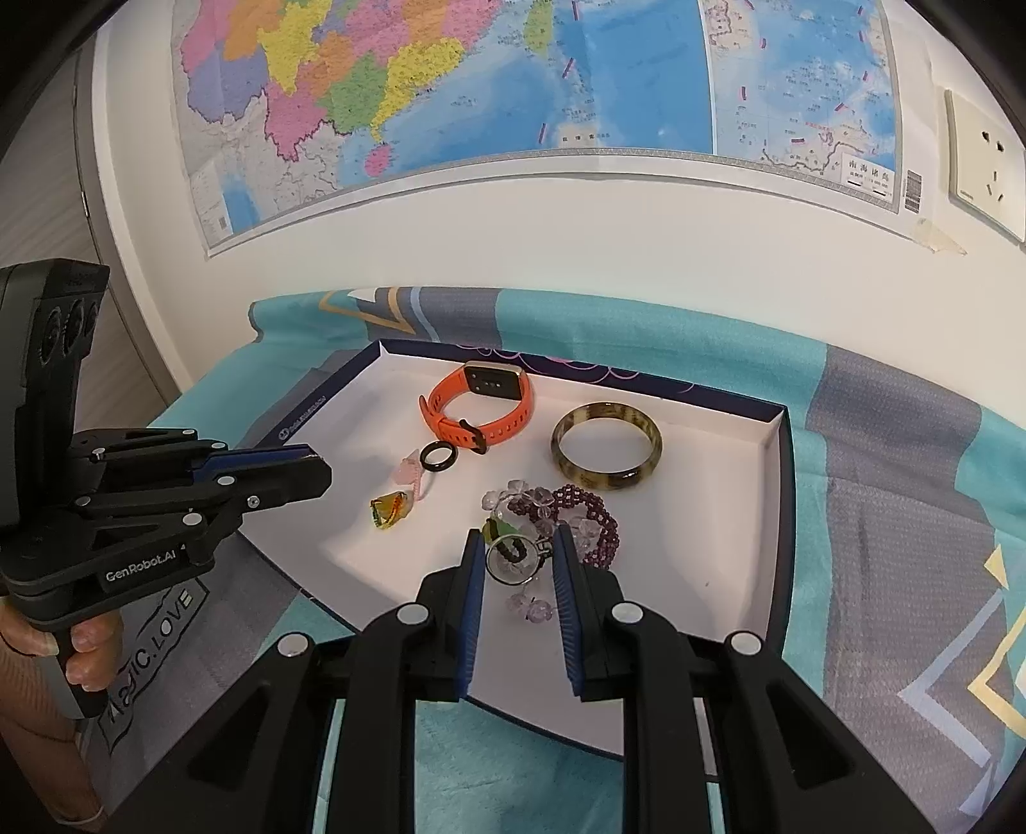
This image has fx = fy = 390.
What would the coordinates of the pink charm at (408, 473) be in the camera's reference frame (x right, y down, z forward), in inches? [-2.4, 0.7, 8.6]
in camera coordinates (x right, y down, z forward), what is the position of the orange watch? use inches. [-1.0, -1.7, 10.2]
